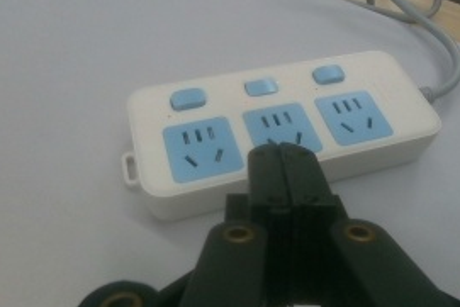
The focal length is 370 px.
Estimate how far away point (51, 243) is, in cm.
17.9
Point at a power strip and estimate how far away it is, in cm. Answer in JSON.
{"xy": [342, 104], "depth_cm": 20.6}
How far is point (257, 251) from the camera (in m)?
0.07
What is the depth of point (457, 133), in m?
0.24
